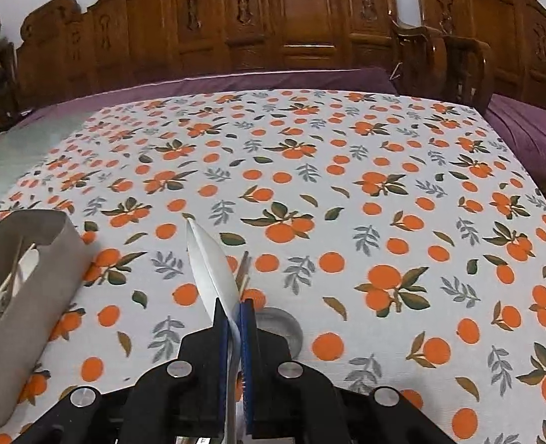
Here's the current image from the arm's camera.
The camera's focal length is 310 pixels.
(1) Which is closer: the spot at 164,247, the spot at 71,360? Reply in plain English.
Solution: Between the spot at 164,247 and the spot at 71,360, the one that comes first in depth is the spot at 71,360.
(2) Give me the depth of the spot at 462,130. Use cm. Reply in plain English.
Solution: The distance between the lens and the spot at 462,130 is 42.4 cm.
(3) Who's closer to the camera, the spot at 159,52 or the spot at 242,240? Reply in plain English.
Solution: Comparing the spot at 159,52 with the spot at 242,240, the nearer to the camera is the spot at 242,240.
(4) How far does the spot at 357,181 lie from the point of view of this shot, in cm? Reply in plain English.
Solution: The spot at 357,181 is at a depth of 32.6 cm.
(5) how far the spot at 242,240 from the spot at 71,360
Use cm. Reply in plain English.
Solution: A string stretched from the spot at 242,240 to the spot at 71,360 would measure 17.8 cm.
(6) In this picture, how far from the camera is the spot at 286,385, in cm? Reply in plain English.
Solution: The spot at 286,385 is at a depth of 7.3 cm.
